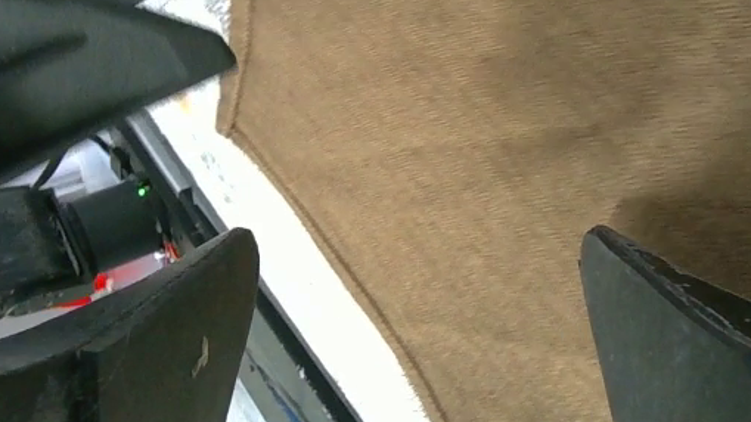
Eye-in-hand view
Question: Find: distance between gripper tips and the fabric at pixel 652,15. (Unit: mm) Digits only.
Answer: 72

